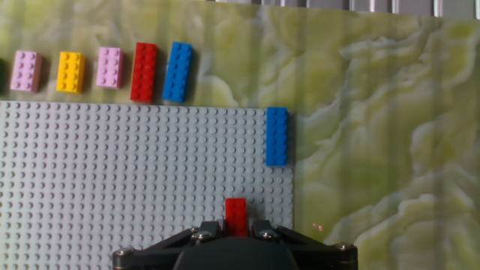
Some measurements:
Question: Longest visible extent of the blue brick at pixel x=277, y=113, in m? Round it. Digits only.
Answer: 0.05

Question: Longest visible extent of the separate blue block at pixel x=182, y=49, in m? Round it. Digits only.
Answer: 0.05

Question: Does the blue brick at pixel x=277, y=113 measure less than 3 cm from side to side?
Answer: yes

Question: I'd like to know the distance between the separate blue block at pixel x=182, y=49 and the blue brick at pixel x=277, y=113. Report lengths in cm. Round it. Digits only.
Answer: 9

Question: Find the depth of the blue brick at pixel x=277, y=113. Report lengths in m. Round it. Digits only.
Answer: 0.27

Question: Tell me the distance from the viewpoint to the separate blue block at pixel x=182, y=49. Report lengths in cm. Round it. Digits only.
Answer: 28

